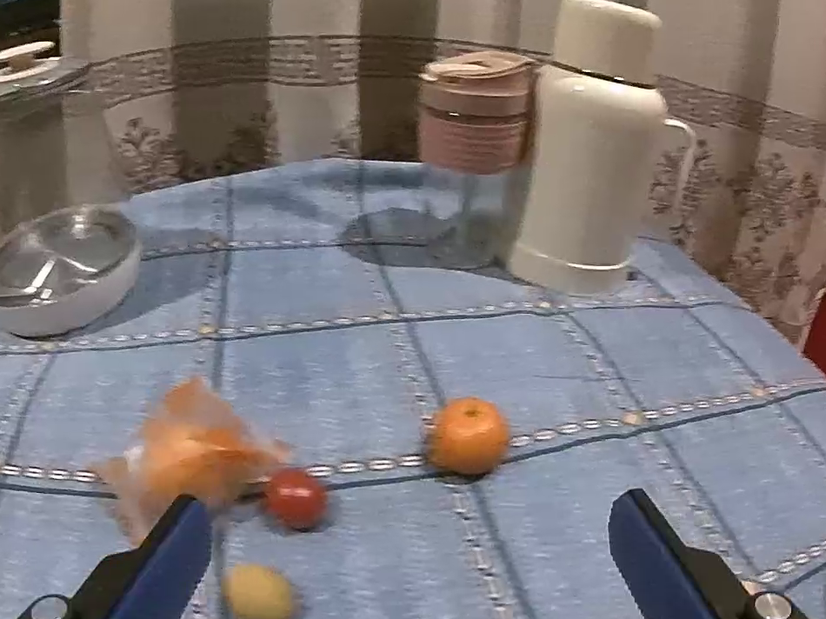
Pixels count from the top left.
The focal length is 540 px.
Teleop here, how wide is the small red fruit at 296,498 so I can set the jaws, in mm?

29

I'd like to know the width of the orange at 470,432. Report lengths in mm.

39

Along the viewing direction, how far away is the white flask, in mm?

364

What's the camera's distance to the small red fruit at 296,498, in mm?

232

